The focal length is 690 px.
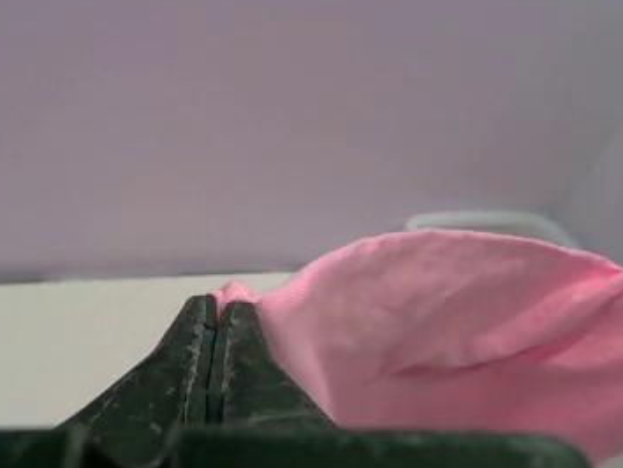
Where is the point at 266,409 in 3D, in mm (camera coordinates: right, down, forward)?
(-6, 22, 87)

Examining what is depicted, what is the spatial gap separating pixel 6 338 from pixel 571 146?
763 mm

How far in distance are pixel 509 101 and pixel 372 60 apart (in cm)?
21.5

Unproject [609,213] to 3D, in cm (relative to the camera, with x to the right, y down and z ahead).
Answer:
(40.8, -2.8, 98.7)

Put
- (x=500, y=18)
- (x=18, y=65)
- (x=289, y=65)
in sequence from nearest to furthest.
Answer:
(x=18, y=65) < (x=289, y=65) < (x=500, y=18)

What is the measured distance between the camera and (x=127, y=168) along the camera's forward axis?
719mm

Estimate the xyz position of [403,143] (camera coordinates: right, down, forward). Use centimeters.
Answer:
(11.0, -11.0, 85.1)

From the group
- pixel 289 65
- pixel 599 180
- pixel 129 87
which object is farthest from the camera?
pixel 599 180

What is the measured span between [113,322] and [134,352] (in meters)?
0.047

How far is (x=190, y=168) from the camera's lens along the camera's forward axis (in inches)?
29.60

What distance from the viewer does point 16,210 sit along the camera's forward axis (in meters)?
0.703

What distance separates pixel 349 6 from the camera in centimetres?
68.7

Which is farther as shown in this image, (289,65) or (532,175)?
(532,175)

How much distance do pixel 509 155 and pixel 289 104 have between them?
1.136 feet

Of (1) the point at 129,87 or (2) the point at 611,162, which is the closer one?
(1) the point at 129,87

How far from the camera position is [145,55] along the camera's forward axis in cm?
63.9

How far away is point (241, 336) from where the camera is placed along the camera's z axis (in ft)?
0.390

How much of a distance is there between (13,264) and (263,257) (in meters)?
0.309

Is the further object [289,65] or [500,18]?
[500,18]

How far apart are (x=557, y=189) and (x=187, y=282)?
1.808 ft

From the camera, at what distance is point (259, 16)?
658mm

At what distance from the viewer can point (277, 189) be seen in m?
0.825

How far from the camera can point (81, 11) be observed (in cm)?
58.7
